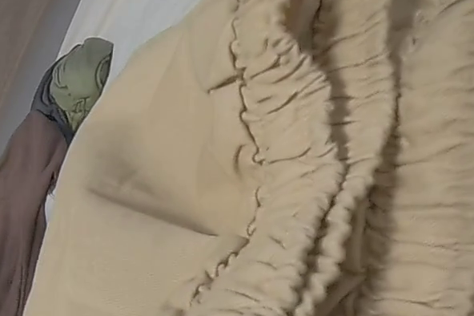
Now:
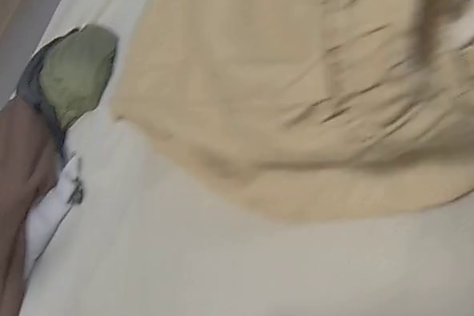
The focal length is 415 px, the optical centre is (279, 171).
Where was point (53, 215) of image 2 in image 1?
[66, 198]
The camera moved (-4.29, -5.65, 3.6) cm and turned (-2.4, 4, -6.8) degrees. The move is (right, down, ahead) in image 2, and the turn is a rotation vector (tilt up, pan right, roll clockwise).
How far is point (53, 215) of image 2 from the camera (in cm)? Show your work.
In image 1: (66, 198)
Lens distortion: too large to triangulate
Depth ≈ 34.7 cm
